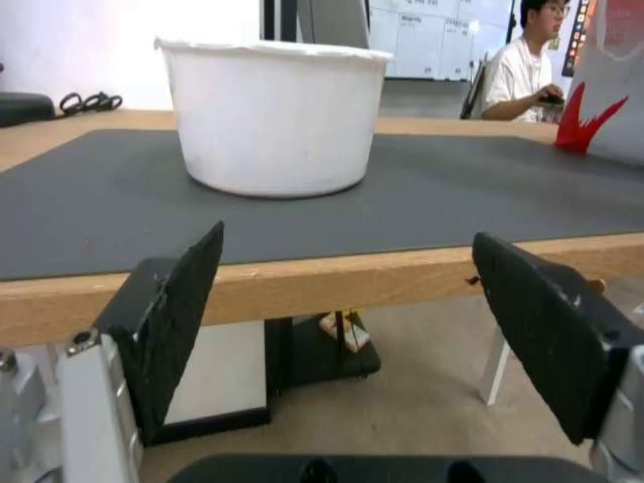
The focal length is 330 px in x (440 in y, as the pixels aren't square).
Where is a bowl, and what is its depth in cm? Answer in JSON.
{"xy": [272, 113], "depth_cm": 25.7}
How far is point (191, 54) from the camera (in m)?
0.250
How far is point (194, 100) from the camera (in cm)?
26.7
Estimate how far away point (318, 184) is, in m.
0.300
